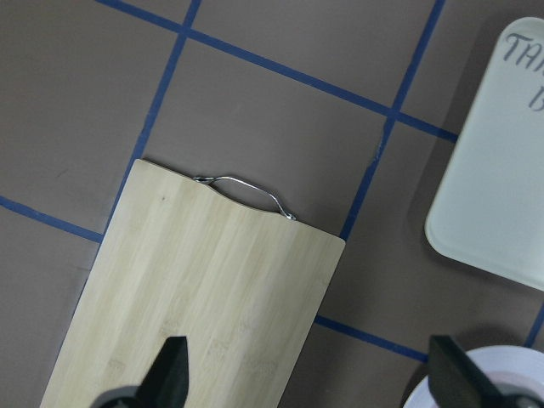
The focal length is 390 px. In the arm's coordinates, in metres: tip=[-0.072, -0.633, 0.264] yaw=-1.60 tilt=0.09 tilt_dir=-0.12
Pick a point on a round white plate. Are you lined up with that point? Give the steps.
Round white plate: at (514, 367)
Where the gripper would land: (286, 253)
Error right in the image ≈ 0.240 m
Error up in the image ≈ -0.124 m
Image right, in the arm's axes = (cos(yaw), sin(yaw)) = (cos(-1.60), sin(-1.60)) = (-0.029, -1.000)
Image up, in the arm's axes = (-sin(yaw), cos(yaw)) = (1.000, -0.029)
Move = error right * image right + error up * image up = 0.240 * (-0.029, -1.000) + (-0.124) * (1.000, -0.029) = (-0.131, -0.236) m
Target = tip + move = (-0.072, -0.633) + (-0.131, -0.236) = (-0.203, -0.869) m
Distance to move = sqrt((-0.131)^2 + (-0.236)^2) = 0.270 m
Lined up (within 0.02 m)? 0.270 >= 0.02, so no
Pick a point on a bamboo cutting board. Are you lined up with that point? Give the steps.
Bamboo cutting board: at (210, 269)
Where the gripper would land: (286, 253)
Error right in the image ≈ -0.082 m
Error up in the image ≈ -0.016 m
Image right, in the arm's axes = (cos(yaw), sin(yaw)) = (cos(-1.60), sin(-1.60)) = (-0.029, -1.000)
Image up, in the arm's axes = (-sin(yaw), cos(yaw)) = (1.000, -0.029)
Move = error right * image right + error up * image up = -0.082 * (-0.029, -1.000) + (-0.016) * (1.000, -0.029) = (-0.014, 0.082) m
Target = tip + move = (-0.072, -0.633) + (-0.014, 0.082) = (-0.086, -0.551) m
Distance to move = sqrt((-0.014)^2 + 0.082^2) = 0.083 m
Lined up (within 0.02 m)? 0.083 >= 0.02, so no
